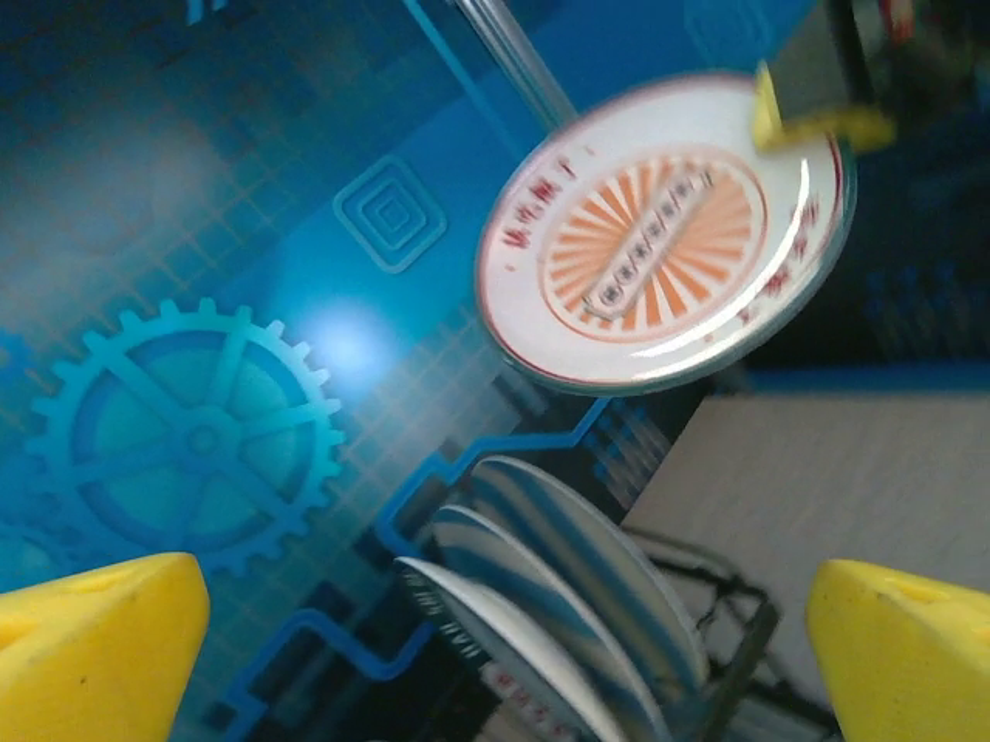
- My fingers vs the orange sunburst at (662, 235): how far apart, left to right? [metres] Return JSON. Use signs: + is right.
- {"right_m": 0.083}
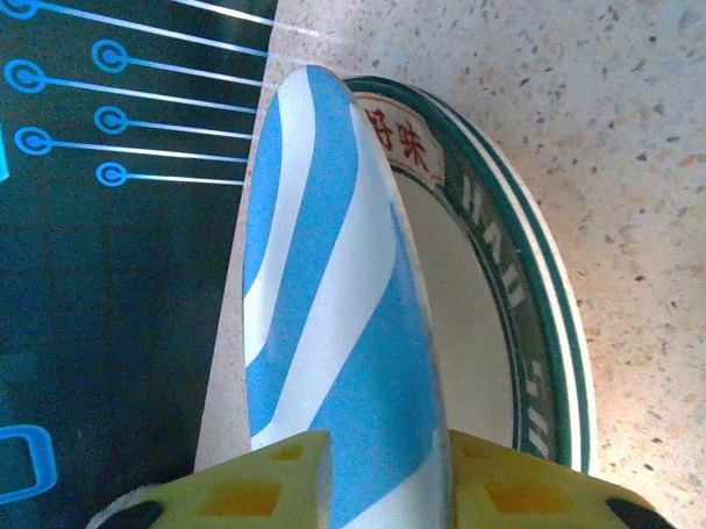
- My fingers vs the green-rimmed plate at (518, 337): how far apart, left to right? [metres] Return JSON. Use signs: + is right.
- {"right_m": 0.032}
